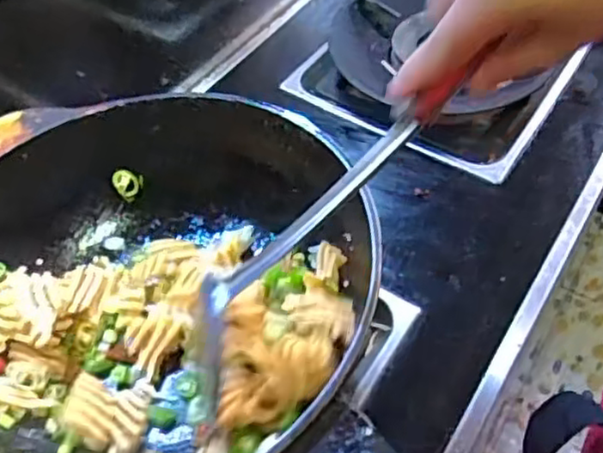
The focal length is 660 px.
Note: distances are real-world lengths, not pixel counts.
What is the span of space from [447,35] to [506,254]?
1.152 feet

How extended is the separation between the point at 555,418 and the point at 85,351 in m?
0.334

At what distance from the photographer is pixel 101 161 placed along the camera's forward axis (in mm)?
577

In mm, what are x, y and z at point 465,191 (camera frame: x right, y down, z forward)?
(166, -36, 660)

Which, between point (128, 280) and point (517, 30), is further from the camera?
point (128, 280)

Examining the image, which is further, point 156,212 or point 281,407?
point 156,212

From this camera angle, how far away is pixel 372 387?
22.23 inches

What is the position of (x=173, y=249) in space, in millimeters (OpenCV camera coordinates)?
(-104, 16, 570)

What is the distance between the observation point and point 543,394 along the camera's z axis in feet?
4.374

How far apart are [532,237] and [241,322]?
0.988 ft

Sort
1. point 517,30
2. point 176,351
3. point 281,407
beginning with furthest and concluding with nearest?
point 176,351 → point 281,407 → point 517,30

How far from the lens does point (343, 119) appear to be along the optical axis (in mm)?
739

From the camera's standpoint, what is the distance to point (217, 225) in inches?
23.35

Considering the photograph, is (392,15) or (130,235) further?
(392,15)

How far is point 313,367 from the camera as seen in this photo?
45.1 centimetres

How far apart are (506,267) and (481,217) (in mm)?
60

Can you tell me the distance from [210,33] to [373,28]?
242 mm

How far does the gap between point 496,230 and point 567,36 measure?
13.98 inches

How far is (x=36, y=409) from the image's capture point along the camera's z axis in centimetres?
50.1

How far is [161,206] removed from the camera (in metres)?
0.597

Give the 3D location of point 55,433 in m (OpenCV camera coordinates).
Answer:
(-0.164, 0.136, 0.492)

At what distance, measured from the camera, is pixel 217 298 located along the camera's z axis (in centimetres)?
41.8

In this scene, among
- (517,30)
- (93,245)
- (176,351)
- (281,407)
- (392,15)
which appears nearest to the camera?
(517,30)
